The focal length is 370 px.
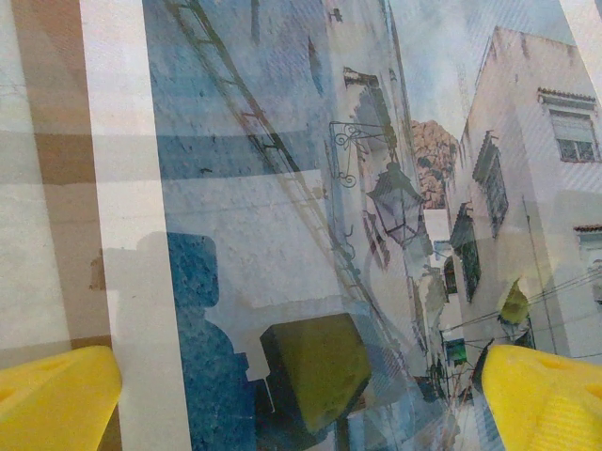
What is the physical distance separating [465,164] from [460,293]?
49 mm

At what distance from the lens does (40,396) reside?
0.07m

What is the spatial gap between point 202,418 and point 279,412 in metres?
0.02

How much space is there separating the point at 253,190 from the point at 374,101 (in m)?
0.06

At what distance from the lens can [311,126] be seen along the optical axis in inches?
4.79

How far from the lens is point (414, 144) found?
0.14 m

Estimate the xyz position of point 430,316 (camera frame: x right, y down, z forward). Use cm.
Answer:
(4.7, 3.1, 12.8)

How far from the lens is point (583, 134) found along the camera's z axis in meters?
0.17

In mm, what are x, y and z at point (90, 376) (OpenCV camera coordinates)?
(-46, 34, 82)

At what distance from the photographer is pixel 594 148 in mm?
170

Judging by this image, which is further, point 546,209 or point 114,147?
point 546,209

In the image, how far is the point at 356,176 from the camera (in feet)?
0.41

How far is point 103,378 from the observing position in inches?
3.45

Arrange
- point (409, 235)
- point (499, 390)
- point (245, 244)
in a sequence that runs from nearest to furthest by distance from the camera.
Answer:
point (499, 390)
point (245, 244)
point (409, 235)

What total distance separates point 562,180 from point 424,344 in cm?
10.0

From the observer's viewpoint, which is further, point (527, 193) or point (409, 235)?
point (527, 193)

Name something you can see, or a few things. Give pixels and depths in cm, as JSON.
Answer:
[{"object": "brown board strip", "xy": [56, 94], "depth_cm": 9.7}]

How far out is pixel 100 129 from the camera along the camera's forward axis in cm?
9.9
